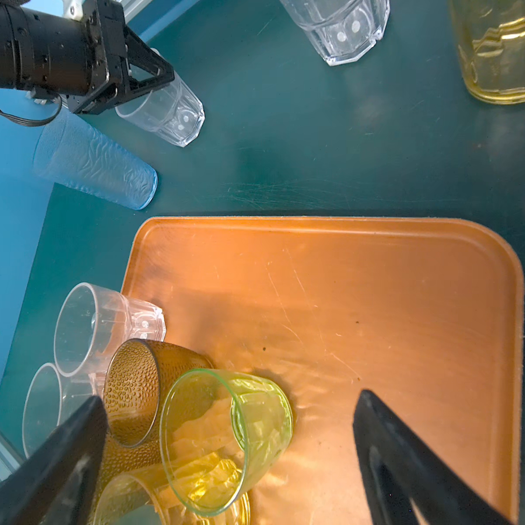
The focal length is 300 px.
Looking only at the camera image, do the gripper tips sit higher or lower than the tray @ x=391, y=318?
Lower
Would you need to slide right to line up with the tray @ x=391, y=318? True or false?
True
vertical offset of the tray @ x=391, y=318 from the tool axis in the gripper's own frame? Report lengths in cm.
Down by 5.0 centimeters
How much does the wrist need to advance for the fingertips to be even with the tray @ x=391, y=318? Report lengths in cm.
9.7 centimeters
